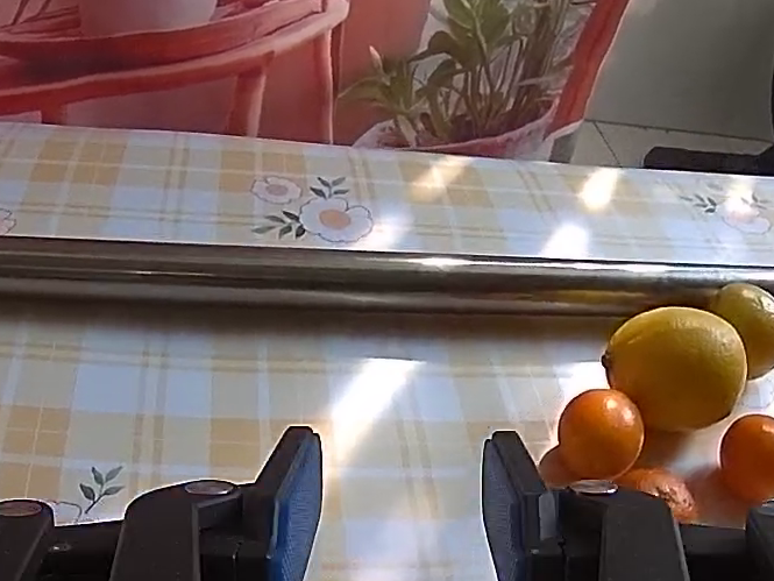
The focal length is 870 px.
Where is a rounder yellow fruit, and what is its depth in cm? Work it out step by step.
Position in the image: (681, 367)
Endpoints: (675, 306), (675, 430)
Apparent size = 430 - 306 = 124 px
True size: about 5.3 cm
Depth = focal length * true size / apparent size = 870 * 5.3 / 124 = 37.2 cm
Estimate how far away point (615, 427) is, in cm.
33.3
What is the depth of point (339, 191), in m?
0.490
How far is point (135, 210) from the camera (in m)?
0.442
